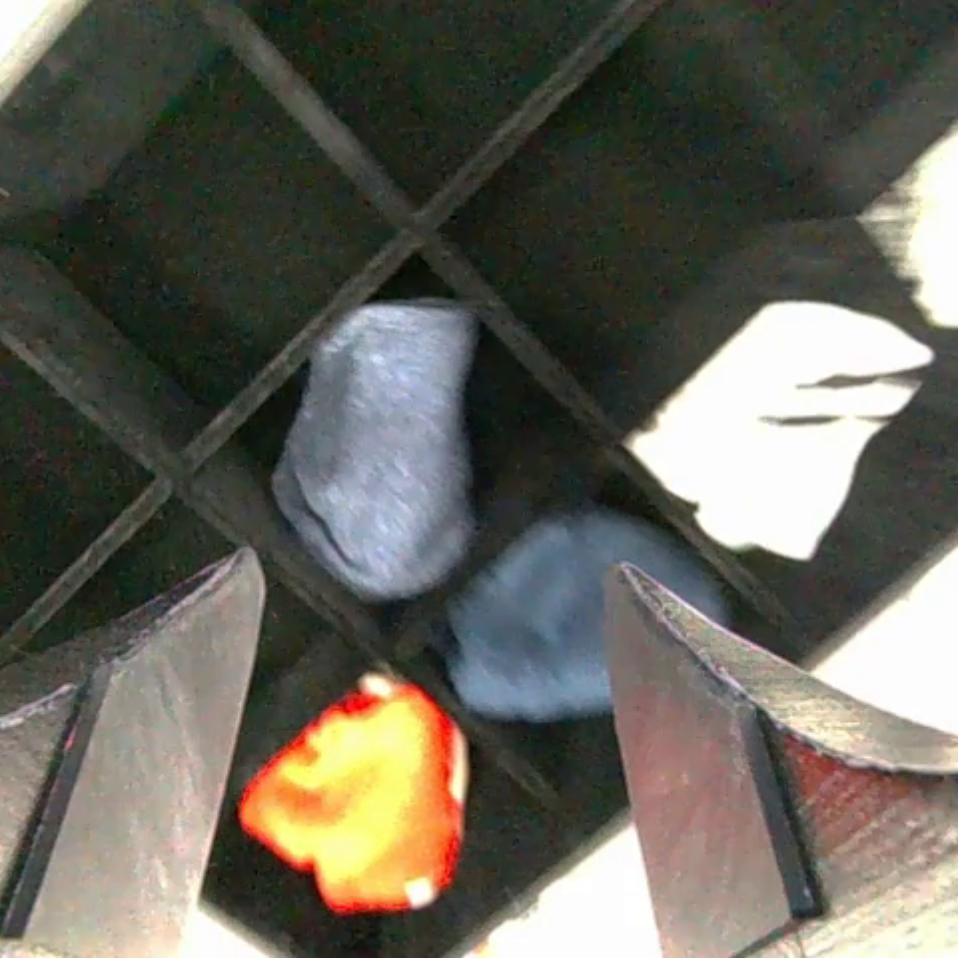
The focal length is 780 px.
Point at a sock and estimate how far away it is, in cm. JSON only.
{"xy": [374, 468], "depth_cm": 21.0}
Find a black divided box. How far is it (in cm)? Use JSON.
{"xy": [627, 174], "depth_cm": 23.0}
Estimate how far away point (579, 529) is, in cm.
23.5
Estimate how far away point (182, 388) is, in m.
0.240
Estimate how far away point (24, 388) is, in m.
0.237
